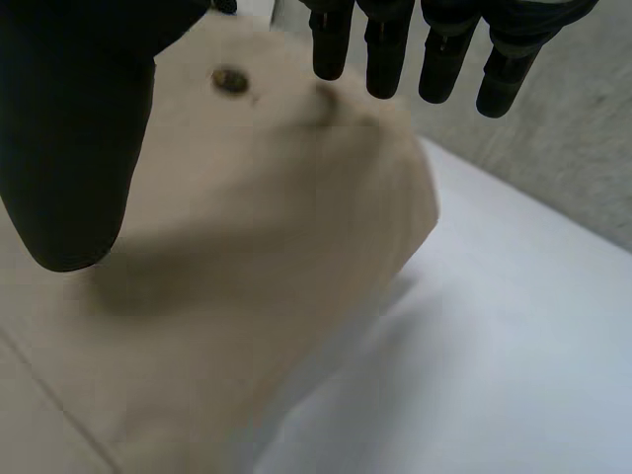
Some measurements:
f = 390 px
**Question:** For my depth test, please say which of the point at [606, 279] and the point at [500, 208] is the farther object.
**Answer:** point at [500, 208]

**Question:** the depth at the point at [593, 248] (cm)? Roughly is fine. Just the number.
**Answer:** 49

**Question:** Please determine whether the point at [589, 263] is closer to the camera than the point at [538, 69]. Return a boolean.
**Answer:** True

**Question:** I want to know how far the point at [548, 198] is from the camera. Measure in cm. Roughly is fine. Just the number.
**Answer:** 57

**Question:** Check whether the distance from the camera to the point at [587, 53] is below 20 cm. Return a boolean.
**Answer:** False

